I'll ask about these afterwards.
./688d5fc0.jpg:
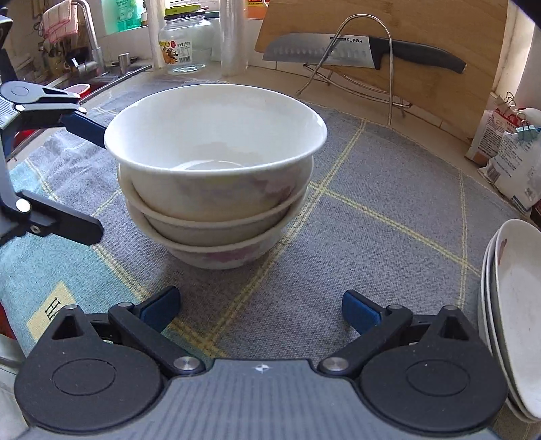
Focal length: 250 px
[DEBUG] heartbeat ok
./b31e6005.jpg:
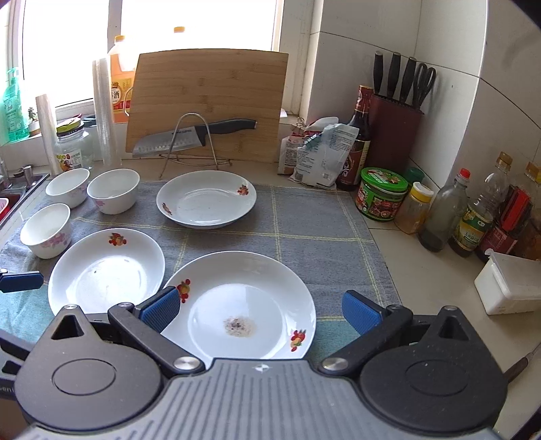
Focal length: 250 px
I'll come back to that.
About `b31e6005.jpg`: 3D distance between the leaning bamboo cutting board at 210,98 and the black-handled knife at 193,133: 8.7 centimetres.
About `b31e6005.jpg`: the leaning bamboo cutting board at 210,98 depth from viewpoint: 47.9 centimetres.
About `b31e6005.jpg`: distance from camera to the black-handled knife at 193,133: 49.6 centimetres.
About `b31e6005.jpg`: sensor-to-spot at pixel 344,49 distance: 45.2 centimetres.
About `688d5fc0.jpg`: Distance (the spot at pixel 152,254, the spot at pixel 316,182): 14.9 centimetres.
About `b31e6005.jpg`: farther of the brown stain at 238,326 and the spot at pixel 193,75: The spot at pixel 193,75.
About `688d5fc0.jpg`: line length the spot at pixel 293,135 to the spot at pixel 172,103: 8.2 centimetres.
